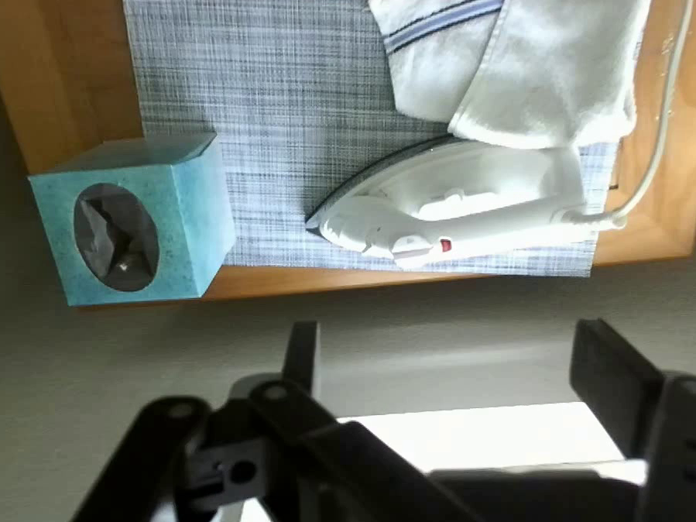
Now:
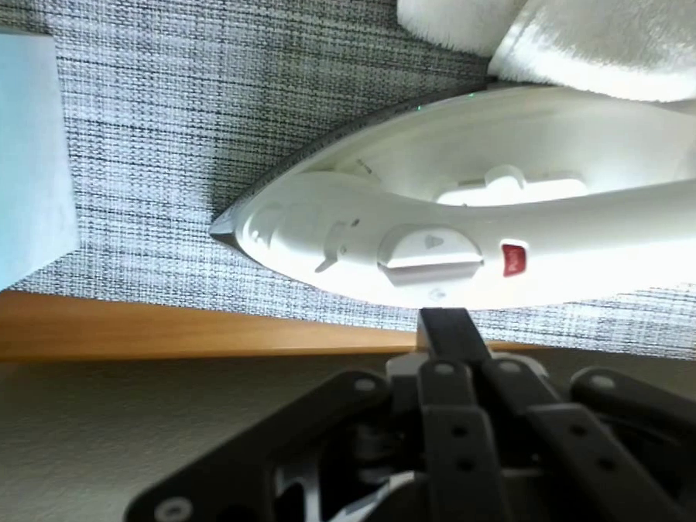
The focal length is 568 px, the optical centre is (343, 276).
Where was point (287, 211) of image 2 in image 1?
[346, 219]
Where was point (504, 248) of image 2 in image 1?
[441, 240]
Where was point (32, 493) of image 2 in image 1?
[219, 371]
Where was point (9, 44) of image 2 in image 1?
[208, 151]
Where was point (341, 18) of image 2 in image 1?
[366, 108]
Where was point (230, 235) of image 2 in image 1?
[316, 229]
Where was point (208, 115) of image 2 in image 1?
[299, 164]
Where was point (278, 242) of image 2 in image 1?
[343, 236]
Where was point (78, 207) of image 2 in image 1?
[234, 218]
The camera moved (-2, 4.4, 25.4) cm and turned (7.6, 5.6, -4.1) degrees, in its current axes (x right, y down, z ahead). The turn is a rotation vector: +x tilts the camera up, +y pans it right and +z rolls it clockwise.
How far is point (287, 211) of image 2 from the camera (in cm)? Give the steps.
Same point in image 1: (346, 219)
Lens distortion: small
Corrected for the turn = (346, 219) rotated by (-7.6, -5.6, 4.1) degrees = (292, 293)
Disparity in y = 293 - 211 = 82 px
Pixels from centre = 293 - 276 = 17 px
Depth = (focal length * move down - pixels from centre * move ahead) / disparity = (568 * 4.4 - 17 * 25.4) / 82 = (2499.2 - 431.8) / 82 = 2067.4 / 82 = 25.2 cm
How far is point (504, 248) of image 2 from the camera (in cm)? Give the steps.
Same point in image 1: (441, 240)
Lens distortion: small
Corrected for the turn = (441, 240) rotated by (-7.6, -5.6, 4.1) degrees = (384, 320)
Disparity in x = 384 - 504 = -120 px
Pixels from centre = 384 - 343 = 41 px
Depth = (focal length * move right - pixels from centre * move ahead) / disparity = (568 * (-2) - 41 * 25.4) / (-120) = (-1136 - 1041.4) / (-120) = -2177.4 / (-120) = 18.1 cm
